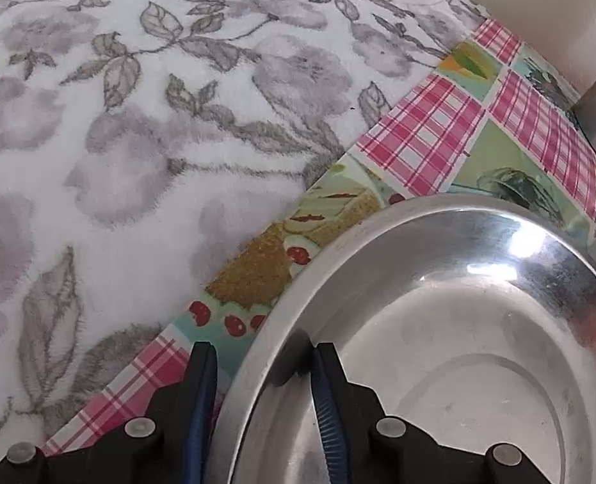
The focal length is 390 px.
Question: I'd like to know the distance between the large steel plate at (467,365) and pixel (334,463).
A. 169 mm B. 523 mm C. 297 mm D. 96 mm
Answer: D

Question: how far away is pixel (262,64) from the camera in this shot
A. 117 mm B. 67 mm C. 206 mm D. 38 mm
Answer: C

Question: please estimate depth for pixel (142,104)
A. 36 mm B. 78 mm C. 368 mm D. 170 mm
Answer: D

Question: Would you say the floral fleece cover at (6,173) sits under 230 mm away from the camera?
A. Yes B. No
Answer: A

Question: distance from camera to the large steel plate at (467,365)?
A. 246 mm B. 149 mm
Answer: B

